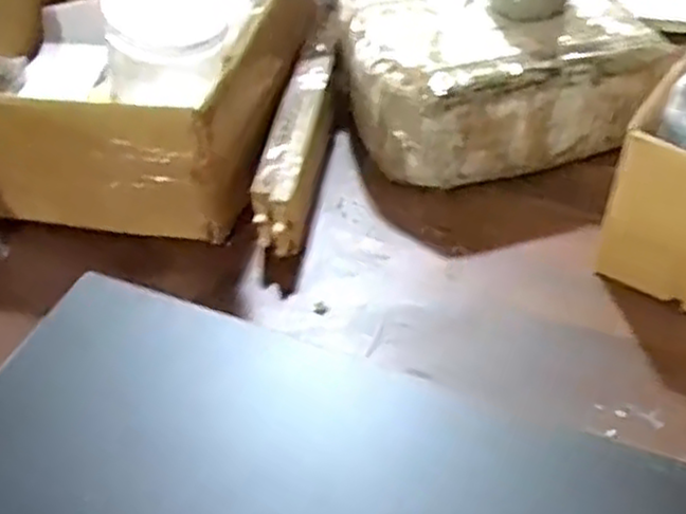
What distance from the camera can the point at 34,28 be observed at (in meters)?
0.715

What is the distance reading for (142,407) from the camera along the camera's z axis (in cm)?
47.9

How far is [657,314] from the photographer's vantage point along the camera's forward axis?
568mm

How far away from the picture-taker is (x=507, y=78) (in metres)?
0.605

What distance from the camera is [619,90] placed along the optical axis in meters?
0.631

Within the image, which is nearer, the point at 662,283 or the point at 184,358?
the point at 184,358

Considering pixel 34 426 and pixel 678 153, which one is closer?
pixel 34 426

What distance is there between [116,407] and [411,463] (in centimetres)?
19.4

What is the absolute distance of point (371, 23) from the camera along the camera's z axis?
65.8cm

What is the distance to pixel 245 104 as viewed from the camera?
616 mm

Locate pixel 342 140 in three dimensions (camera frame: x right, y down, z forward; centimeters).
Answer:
(-0.1, -10.3, 71.4)

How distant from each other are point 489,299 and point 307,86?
24.1cm

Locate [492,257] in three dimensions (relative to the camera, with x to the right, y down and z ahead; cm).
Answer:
(11.3, 0.1, 61.1)

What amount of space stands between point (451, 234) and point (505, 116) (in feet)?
0.320

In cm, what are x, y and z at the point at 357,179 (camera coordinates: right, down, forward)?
(1.2, -6.5, 67.7)

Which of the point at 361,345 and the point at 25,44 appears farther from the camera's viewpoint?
the point at 25,44

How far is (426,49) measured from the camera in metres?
0.627

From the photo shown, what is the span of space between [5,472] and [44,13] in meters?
0.451

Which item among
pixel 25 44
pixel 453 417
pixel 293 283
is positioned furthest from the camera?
pixel 25 44

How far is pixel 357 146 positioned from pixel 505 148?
131 millimetres

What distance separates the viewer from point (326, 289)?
0.590 metres

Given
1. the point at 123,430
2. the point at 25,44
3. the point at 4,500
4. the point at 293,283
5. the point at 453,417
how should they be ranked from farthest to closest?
1. the point at 25,44
2. the point at 293,283
3. the point at 453,417
4. the point at 123,430
5. the point at 4,500

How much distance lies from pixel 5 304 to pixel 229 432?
0.738 ft
